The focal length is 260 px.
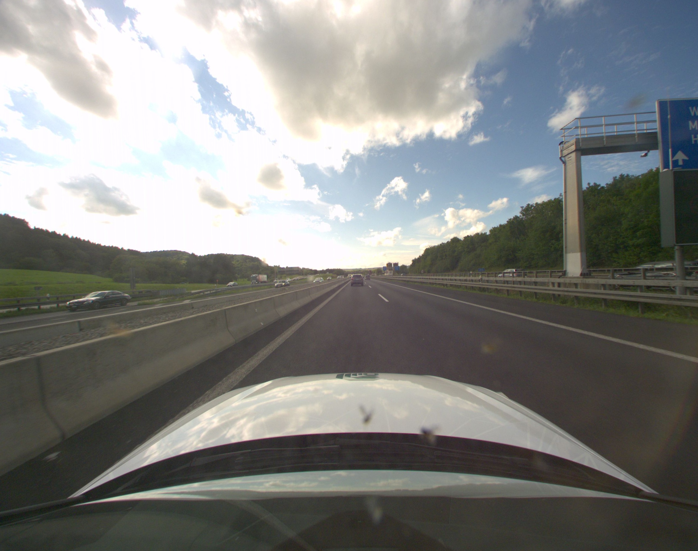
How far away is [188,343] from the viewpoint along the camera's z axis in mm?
4568

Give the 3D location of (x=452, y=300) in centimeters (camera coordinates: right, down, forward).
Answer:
(555, 146, 1465)

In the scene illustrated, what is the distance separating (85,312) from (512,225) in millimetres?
64837

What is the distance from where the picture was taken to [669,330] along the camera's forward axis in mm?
6450

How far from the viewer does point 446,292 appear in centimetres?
2156

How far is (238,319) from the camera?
6549 millimetres

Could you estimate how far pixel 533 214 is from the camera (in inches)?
2120

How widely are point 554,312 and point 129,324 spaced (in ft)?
42.5

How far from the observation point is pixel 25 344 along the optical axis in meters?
4.15

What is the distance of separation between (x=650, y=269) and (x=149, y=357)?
17395 mm

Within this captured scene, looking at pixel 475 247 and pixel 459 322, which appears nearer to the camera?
pixel 459 322

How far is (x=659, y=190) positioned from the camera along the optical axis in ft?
28.8

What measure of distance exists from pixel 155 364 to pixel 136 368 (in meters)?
0.33

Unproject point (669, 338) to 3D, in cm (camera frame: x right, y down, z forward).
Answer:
(696, 139, 576)

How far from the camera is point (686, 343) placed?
17.3 feet

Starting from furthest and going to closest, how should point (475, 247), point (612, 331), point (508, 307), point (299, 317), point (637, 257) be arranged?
1. point (475, 247)
2. point (637, 257)
3. point (508, 307)
4. point (299, 317)
5. point (612, 331)

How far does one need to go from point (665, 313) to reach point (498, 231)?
69199 millimetres

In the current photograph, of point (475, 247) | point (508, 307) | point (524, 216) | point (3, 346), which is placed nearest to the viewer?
point (3, 346)

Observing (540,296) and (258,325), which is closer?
(258,325)

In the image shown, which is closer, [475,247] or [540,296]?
[540,296]

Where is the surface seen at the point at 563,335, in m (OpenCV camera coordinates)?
(4.96, 1.43, 6.17)

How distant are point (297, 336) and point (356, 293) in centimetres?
1514

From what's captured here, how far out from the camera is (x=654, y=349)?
492 cm
